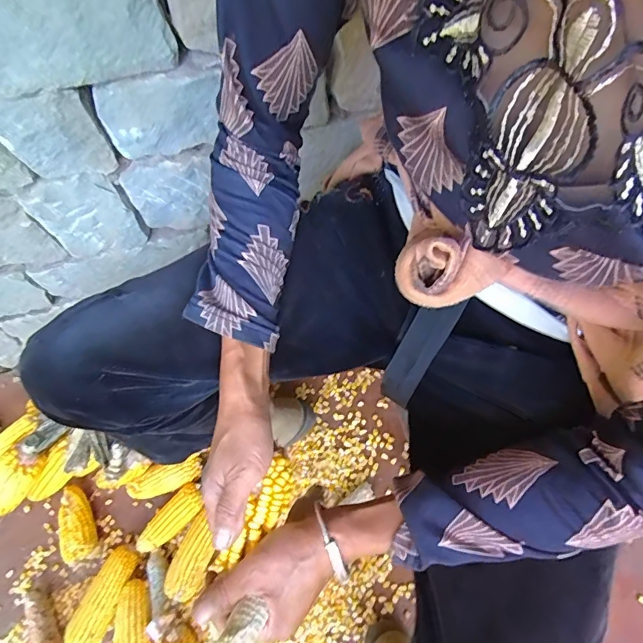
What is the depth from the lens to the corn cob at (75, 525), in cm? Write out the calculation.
Edge pixels: (69, 484), (82, 562)
Real size across the view: about 14.1 cm
Size in pixels = sqrt((82 - 69)^2 + (562 - 484)^2) = 79 px
Focal length: about 430 px
Distance from the camera = focal length * real size / size in pixels = 430 * 14.1 / 79 = 76.7 cm
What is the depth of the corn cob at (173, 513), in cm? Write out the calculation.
Edge pixels: (199, 489), (138, 550)
Real size across the view: about 15.4 cm
Size in pixels = sqrt((199 - 138)^2 + (550 - 489)^2) = 86 px
Distance from the camera = focal length * real size / size in pixels = 430 * 15.4 / 86 = 77.0 cm
